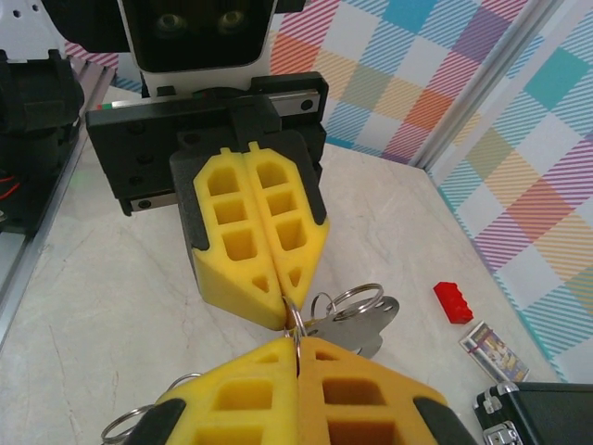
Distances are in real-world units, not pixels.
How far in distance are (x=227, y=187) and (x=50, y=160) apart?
15.04 inches

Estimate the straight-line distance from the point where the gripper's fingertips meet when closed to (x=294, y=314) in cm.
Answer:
2.6

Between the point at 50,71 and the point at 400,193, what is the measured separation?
62.8 centimetres

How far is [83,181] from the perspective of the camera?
0.46 metres

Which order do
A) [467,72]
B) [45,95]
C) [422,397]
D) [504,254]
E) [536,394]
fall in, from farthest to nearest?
[467,72]
[504,254]
[536,394]
[45,95]
[422,397]

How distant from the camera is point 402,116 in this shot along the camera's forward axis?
84.6cm

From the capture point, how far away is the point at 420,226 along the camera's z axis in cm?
70.2

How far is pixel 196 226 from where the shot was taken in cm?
12.2

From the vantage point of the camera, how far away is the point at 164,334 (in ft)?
1.20

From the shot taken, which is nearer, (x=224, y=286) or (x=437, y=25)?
(x=224, y=286)

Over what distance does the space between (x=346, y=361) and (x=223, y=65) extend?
0.372 feet

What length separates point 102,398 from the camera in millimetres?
307

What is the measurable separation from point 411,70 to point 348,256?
18.04 inches

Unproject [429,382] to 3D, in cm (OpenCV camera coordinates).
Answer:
(17.1, 19.8, 45.1)

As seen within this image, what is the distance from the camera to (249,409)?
0.07 metres

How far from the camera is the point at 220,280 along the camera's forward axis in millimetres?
122

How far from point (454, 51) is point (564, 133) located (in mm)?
269

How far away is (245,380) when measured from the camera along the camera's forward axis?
7.2 cm

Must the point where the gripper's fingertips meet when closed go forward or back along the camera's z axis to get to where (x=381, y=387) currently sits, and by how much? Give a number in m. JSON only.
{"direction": "back", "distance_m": 0.026}

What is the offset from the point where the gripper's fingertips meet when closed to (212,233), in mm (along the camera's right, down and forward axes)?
(-28, -32, 29)

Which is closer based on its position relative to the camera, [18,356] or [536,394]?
[18,356]

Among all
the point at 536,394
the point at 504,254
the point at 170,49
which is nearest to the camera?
the point at 170,49

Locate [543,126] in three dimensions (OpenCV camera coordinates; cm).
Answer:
(47.0, -18.2, 67.5)

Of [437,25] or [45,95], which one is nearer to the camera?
[45,95]

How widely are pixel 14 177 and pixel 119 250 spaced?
0.14 metres

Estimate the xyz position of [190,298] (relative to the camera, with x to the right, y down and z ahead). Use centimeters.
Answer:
(-11.4, 8.3, 40.6)

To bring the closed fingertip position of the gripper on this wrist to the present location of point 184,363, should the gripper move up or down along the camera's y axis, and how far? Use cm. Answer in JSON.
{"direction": "down", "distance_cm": 10.2}
